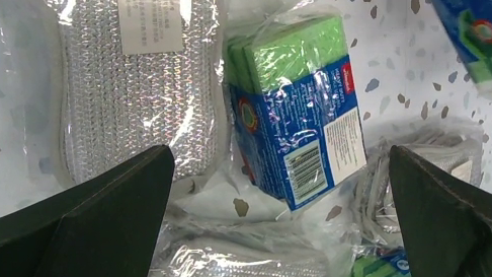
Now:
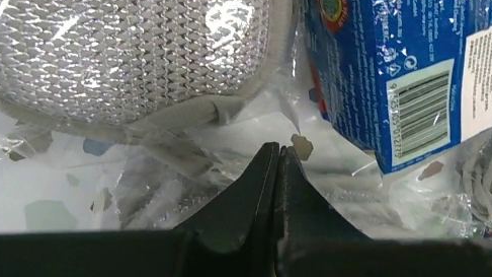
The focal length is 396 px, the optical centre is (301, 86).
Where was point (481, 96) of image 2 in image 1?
[341, 157]
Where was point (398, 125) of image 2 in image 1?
[294, 179]
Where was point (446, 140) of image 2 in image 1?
[325, 185]
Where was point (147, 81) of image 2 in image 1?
hidden
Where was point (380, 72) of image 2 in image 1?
[279, 152]
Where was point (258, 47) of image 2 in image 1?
[213, 147]
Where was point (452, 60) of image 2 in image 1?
[317, 139]
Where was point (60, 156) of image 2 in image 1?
hidden
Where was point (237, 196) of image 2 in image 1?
on the gripper
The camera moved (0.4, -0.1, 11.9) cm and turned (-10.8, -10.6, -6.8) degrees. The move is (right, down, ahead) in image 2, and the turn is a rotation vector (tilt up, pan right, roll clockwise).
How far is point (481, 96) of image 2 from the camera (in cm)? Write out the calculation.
Same point in image 1: (341, 157)
Lens distortion: small
Corrected for the turn = (341, 157) rotated by (10.8, 10.6, 6.8) degrees = (411, 91)
Disparity in x = 411 - 481 = -70 px
Pixels from centre = 411 - 301 = 110 px
Depth = (focal length · move right - pixels from centre · move ahead) / disparity = (396 · 0.4 - 110 · 11.9) / (-70) = (158.4 - 1309) / (-70) = -1150.6 / (-70) = 16.4 cm
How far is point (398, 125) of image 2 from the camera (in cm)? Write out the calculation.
Same point in image 1: (294, 179)
Lens distortion: small
Corrected for the turn = (294, 179) rotated by (10.8, 10.6, 6.8) degrees = (361, 106)
Disparity in x = 361 - 398 = -37 px
Pixels from centre = 361 - 301 = 60 px
Depth = (focal length · move right - pixels from centre · move ahead) / disparity = (396 · 0.4 - 60 · 11.9) / (-37) = (158.4 - 714) / (-37) = -555.6 / (-37) = 15.0 cm
